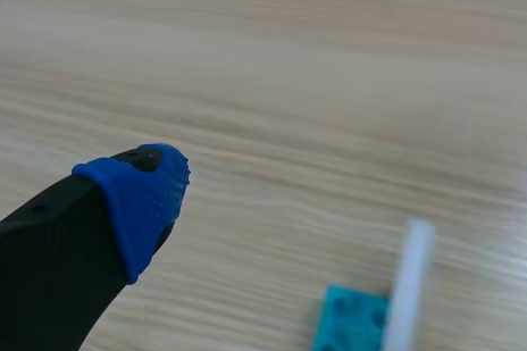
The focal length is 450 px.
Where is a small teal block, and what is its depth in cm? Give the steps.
Pixel: (349, 333)
Opposite edges: (317, 329), (381, 344)
Size in pixels = sqrt((381 - 317)**2 + (344 - 329)**2) = 66 px
Physical size ~ 2.4 cm
Distance = focal length * physical size / size in pixels = 450 * 2.4 / 66 = 16.4 cm
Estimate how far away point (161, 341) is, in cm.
19.6
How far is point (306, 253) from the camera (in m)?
0.205
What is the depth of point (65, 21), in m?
0.300
